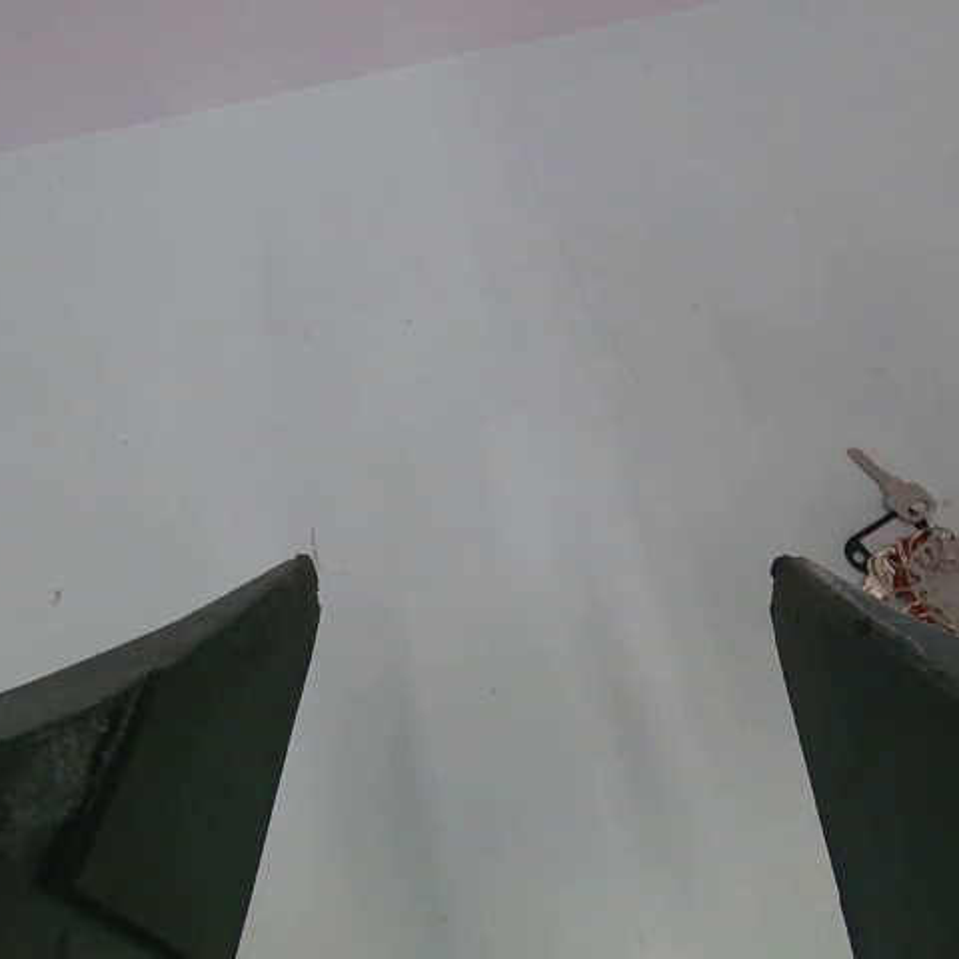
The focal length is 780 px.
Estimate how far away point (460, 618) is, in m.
0.398
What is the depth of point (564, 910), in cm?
33.6
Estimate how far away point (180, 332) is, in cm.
48.8
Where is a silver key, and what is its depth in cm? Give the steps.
Position in the image: (910, 500)
Opposite edges: (862, 469), (930, 514)
Apparent size = √((930 - 862)² + (514 - 469)²) = 82 px
Real size ≈ 4.2 cm
Distance from the camera = focal length × real size / apparent size = 780 × 4.2 / 82 = 40.0 cm
